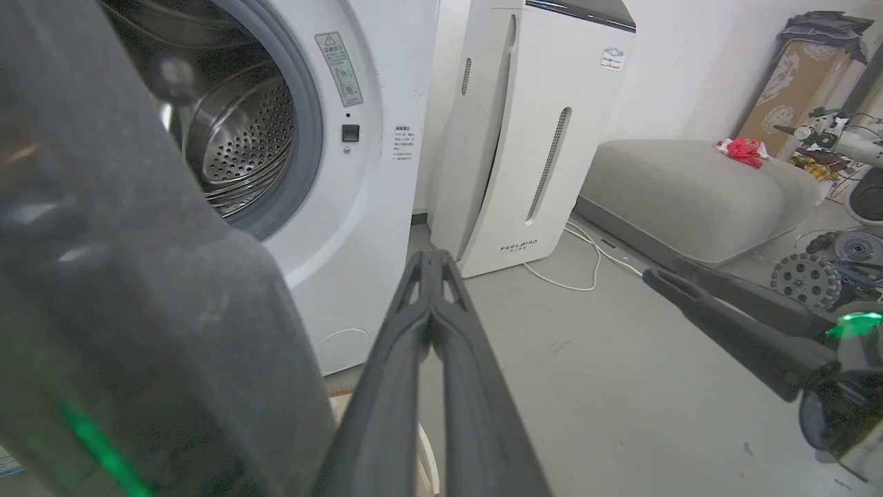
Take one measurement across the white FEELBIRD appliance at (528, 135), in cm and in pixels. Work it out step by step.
Real size: about 39.5 cm
Edge pixels: (450, 119), (594, 149)
Apparent size = sqrt((594 - 450)^2 + (149 - 119)^2) = 147 px
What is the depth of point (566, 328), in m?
0.886
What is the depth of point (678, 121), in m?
1.469
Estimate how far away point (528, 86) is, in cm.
69.6
